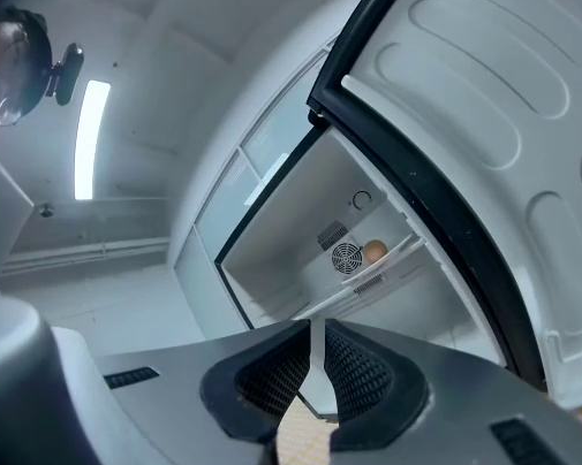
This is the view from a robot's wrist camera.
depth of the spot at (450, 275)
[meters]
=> 0.159
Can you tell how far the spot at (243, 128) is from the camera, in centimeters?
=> 147.6
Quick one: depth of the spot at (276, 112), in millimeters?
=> 1263
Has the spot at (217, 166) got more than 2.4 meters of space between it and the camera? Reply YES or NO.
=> NO.
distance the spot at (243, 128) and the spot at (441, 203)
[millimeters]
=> 1748
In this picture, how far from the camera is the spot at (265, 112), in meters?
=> 1.318
